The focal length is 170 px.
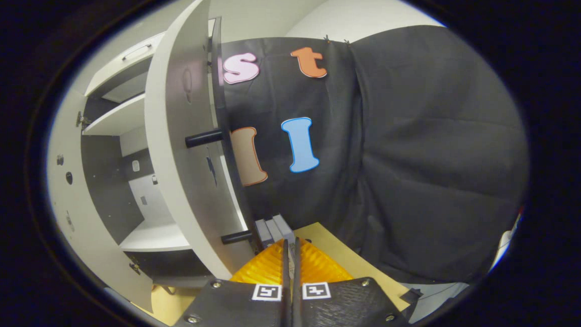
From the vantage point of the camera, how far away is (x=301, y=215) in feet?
2.82

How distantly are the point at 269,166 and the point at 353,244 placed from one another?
37.38 inches

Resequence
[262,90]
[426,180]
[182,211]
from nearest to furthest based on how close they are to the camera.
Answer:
[182,211]
[426,180]
[262,90]

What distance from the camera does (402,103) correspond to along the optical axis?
635 millimetres

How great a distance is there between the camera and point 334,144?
0.86 m

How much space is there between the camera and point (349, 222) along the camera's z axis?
1014mm

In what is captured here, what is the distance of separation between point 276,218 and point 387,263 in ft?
2.92

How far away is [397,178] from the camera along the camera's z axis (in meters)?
0.72

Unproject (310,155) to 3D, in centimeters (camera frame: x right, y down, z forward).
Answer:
(10.4, -4.6, 83.2)

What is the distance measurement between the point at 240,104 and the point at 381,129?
0.75m

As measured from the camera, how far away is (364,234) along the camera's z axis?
1.00m

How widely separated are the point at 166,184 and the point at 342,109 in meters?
0.93

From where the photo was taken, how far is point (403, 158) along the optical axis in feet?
2.21

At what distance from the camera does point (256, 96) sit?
723 mm

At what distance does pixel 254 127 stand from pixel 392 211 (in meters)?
0.89

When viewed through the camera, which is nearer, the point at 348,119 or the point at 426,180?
the point at 426,180

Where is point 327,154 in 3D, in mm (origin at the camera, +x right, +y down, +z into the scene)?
(198, -55, 858)

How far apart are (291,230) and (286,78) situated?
809 millimetres

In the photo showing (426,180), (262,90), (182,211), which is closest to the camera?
(182,211)

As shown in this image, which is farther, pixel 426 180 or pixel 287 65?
pixel 287 65

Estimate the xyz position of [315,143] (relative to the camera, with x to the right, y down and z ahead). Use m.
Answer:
(0.131, -0.121, 0.836)

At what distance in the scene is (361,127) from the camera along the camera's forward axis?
0.92 m

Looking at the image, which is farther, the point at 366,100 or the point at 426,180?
the point at 366,100
